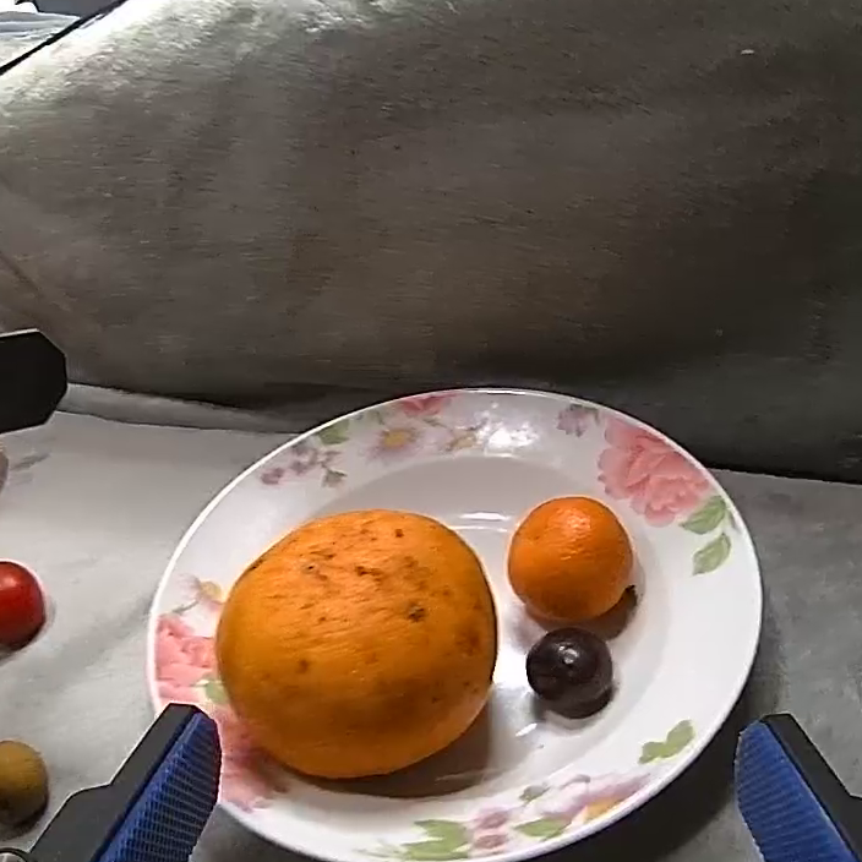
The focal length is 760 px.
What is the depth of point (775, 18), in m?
0.170
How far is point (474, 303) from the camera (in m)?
0.260
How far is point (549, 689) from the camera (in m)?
0.199
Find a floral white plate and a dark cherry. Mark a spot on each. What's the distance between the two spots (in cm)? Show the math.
Floral white plate: pixel (532, 780), depth ≈ 17.8 cm
Dark cherry: pixel (566, 670), depth ≈ 19.8 cm
Gap across the image ≈ 2.6 cm
Depth gap = 19.8 − 17.8 = 2.0 cm
Straight-line distance = √(gap across the image² + depth gap²) = √(2.6² + 2.0²) = 3.3 cm
